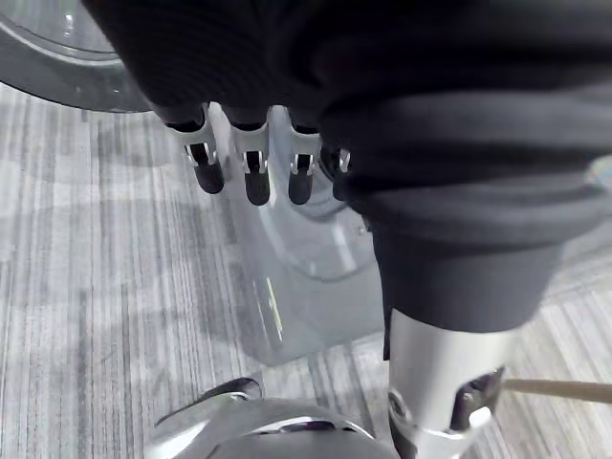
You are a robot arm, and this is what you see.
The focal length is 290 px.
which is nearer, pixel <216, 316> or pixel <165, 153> pixel <216, 316>
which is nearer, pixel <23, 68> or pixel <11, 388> pixel <23, 68>
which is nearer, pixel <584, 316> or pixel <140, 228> pixel <140, 228>
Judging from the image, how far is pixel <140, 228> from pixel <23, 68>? around 30.8 centimetres
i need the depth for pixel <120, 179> around 62.6 centimetres
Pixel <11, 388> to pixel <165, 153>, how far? around 51.3 centimetres
